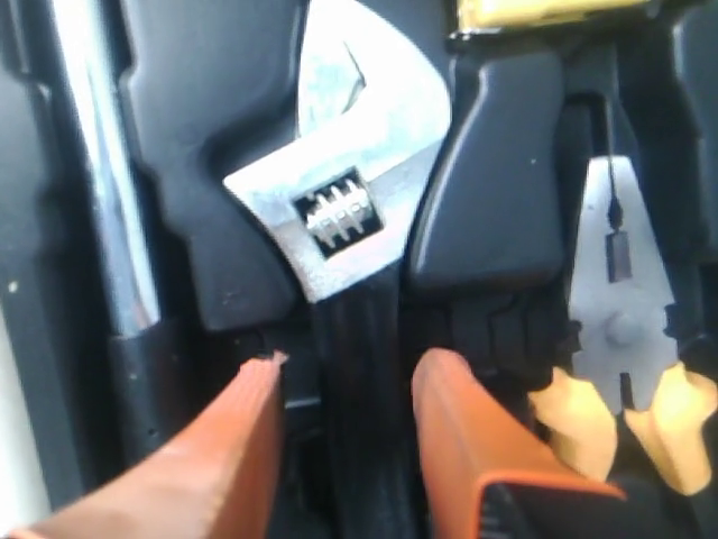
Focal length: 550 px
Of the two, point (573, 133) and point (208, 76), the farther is point (573, 133).
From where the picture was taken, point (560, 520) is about 6 centimetres away.
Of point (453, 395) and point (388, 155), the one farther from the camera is point (388, 155).
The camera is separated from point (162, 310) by 12 centimetres.
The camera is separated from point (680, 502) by 14 centimetres.
